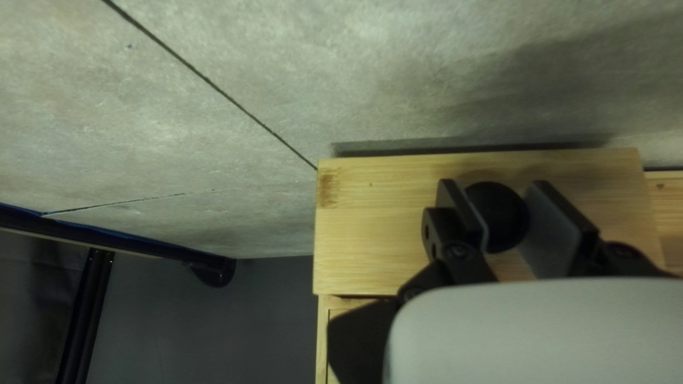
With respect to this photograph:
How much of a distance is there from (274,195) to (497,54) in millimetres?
206

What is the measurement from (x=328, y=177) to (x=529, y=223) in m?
0.100

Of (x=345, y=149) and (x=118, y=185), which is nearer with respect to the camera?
(x=345, y=149)

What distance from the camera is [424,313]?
7.6cm

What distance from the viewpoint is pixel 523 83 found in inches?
6.12

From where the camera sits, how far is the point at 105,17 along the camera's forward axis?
124 mm

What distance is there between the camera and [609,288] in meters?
0.080

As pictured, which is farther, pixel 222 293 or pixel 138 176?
pixel 222 293

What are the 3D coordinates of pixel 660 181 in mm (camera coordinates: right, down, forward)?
(174, -6, 208)

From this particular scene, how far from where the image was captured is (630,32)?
0.418 feet

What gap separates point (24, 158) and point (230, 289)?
45.7 cm

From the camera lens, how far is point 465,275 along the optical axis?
0.340ft

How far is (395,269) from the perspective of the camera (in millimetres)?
187

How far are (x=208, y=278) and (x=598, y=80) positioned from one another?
0.559m

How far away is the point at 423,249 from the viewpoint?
188 mm

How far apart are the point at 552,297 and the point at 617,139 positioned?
0.550 feet

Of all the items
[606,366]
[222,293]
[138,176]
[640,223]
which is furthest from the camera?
[222,293]

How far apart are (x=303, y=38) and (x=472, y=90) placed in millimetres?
75

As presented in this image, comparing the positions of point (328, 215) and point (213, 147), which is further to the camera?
point (213, 147)

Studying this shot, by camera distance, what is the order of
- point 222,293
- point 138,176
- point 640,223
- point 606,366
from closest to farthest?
point 606,366, point 640,223, point 138,176, point 222,293

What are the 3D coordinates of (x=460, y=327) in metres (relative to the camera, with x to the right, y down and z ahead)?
(0.023, 0.026, 0.072)

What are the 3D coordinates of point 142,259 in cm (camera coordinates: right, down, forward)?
(-39.6, 13.3, 75.6)

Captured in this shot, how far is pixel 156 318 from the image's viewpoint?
70.3 cm
